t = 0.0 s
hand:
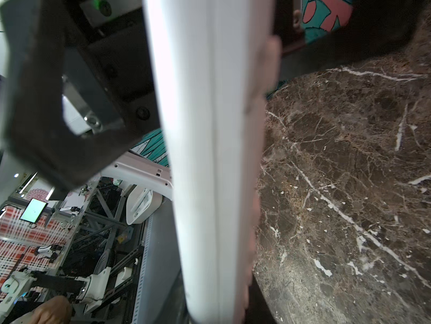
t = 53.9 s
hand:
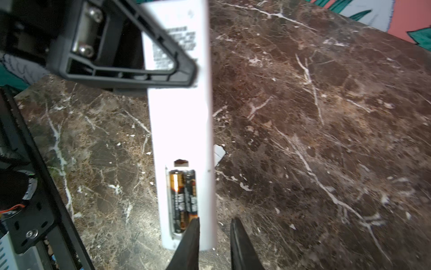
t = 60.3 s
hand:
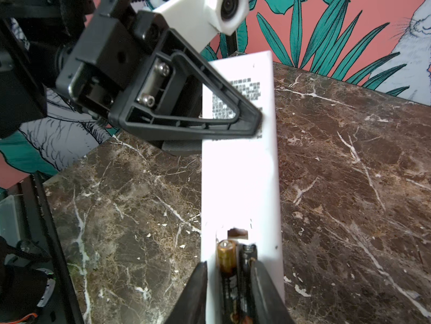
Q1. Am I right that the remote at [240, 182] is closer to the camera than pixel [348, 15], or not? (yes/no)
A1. Yes

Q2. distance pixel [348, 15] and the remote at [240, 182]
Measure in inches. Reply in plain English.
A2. Just about 21.5 in.

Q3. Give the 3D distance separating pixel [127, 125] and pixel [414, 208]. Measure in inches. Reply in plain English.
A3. Looks like 15.8 in.

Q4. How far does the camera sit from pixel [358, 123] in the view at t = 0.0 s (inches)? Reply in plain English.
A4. Looks like 14.0 in.

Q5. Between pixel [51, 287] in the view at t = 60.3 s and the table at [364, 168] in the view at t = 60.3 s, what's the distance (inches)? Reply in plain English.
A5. It's about 22.1 in.

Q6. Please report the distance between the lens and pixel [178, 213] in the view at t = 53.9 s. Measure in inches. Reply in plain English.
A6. Depth: 4.8 in.

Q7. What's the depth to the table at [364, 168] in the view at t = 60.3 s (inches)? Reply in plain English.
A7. About 12.3 in.

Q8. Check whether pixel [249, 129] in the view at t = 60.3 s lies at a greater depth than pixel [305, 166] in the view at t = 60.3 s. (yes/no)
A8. No

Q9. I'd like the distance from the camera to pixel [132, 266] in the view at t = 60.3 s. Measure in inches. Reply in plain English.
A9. Close to 12.1 in.

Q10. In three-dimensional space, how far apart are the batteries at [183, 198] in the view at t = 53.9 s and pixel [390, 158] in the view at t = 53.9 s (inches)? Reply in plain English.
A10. I get 13.4 in.

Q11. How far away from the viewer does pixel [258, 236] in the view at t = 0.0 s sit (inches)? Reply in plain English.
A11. Its depth is about 15.7 in.

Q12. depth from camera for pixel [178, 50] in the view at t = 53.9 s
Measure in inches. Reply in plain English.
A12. About 3.9 in from the camera.

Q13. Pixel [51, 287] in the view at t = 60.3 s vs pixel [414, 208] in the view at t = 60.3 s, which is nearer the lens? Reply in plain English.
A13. That's pixel [414, 208] in the view at t = 60.3 s.

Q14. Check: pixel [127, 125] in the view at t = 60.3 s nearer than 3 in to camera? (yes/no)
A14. No

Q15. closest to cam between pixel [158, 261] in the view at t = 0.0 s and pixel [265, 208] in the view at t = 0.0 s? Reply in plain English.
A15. pixel [265, 208] in the view at t = 0.0 s

